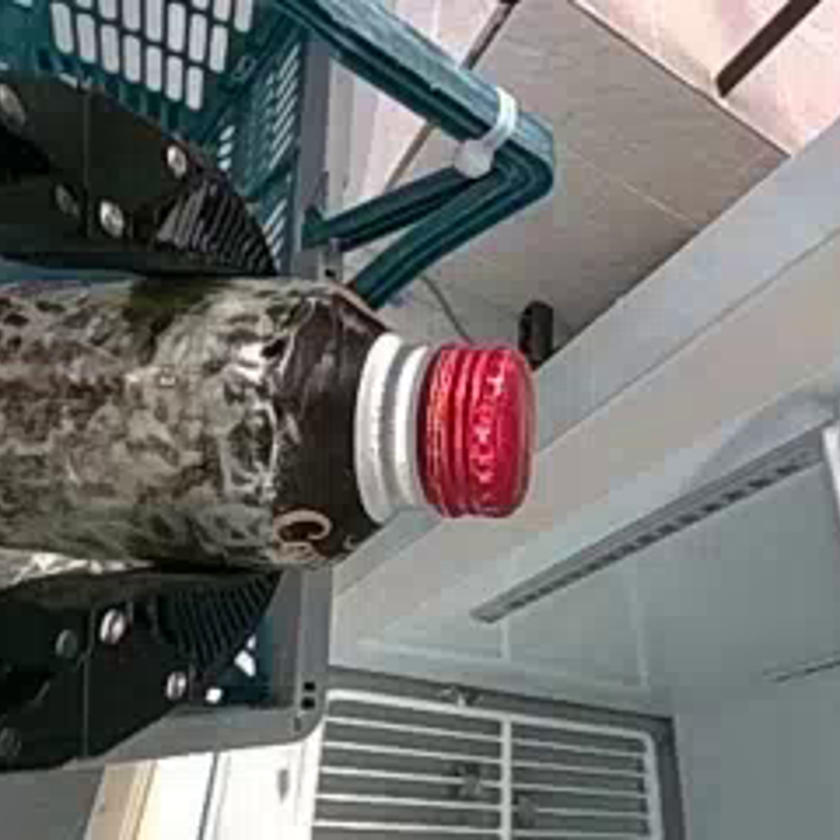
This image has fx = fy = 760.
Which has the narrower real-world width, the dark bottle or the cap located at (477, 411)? the cap
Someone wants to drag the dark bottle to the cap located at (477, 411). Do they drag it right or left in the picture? right
